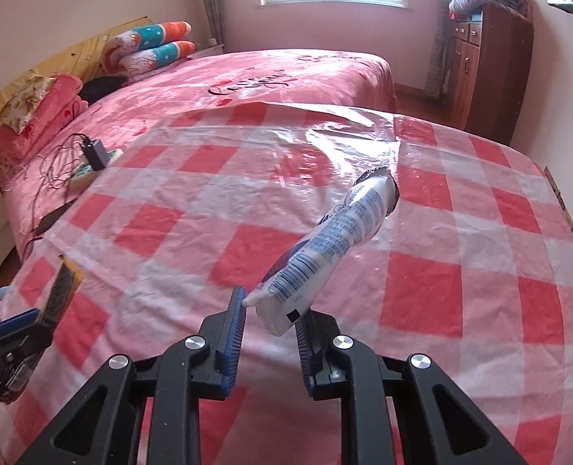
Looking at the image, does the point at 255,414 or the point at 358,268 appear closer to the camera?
the point at 255,414

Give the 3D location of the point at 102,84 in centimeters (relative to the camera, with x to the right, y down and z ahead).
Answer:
(-129.9, -106.2, 124.4)

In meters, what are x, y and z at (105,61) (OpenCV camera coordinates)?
(-1.420, -1.373, 1.315)

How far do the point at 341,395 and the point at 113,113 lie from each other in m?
1.303

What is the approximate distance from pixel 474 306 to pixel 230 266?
0.555 ft

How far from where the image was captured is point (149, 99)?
34.76 inches

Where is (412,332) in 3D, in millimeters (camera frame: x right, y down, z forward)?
(73, 58, 128)

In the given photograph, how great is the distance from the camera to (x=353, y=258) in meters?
0.167

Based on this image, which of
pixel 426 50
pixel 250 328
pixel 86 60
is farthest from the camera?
pixel 426 50

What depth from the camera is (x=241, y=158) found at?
264mm

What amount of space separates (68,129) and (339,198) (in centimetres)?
156.8

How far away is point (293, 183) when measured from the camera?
226 mm

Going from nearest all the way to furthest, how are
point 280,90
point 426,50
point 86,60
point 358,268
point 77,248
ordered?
point 358,268
point 77,248
point 280,90
point 86,60
point 426,50

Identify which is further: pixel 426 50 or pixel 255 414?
pixel 426 50

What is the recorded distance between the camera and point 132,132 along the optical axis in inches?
25.90

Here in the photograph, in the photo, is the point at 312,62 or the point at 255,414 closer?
the point at 255,414

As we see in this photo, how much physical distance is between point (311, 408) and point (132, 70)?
2.084 meters

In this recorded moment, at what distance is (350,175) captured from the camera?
0.740ft

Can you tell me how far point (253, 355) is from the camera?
0.129m

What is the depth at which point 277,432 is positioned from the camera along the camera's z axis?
99 millimetres

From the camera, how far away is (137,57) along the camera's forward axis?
1.306 m

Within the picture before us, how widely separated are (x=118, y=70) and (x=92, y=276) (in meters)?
2.060

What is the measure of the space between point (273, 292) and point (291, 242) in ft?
0.317
